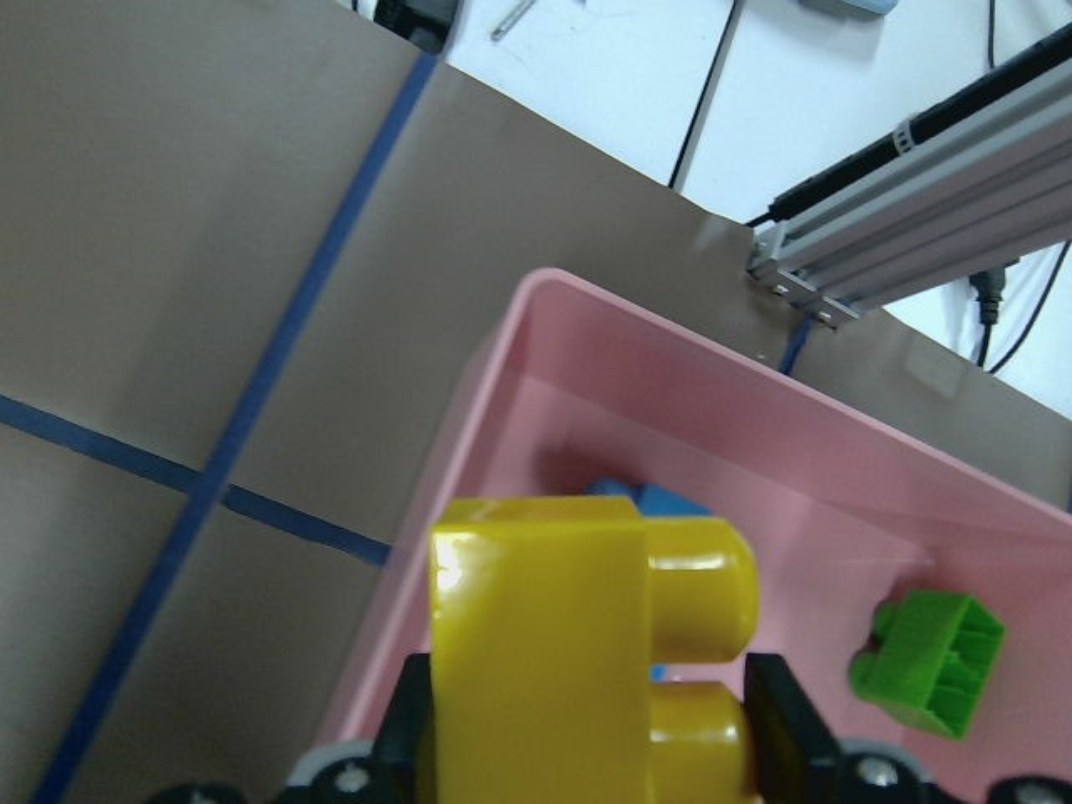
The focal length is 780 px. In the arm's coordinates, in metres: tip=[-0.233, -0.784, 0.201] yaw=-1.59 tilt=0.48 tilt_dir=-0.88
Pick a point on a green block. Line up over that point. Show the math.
Green block: at (940, 640)
Where the gripper would land: (600, 683)
Error right in the picture ≈ 0.254 m
Error up in the picture ≈ -0.018 m (measured parallel to the ground, though from here the point appears above the landing spot)
Picture right, in the arm's axes = (cos(yaw), sin(yaw)) = (cos(-1.59), sin(-1.59)) = (-0.019, -1.000)
Picture up, in the arm's axes = (-sin(yaw), cos(yaw)) = (1.000, -0.019)
Move = error right · picture right + error up · picture up = 0.254 · (-0.019, -1.000) + (-0.018) · (1.000, -0.019) = (-0.023, -0.254) m
Target = tip + move = (-0.233, -0.784) + (-0.023, -0.254) = (-0.256, -1.038) m
Length of the move = √((-0.023)² + (-0.254)²) = 0.255 m
Already lined up (within 0.02 m)? 0.255 ≥ 0.02, so no
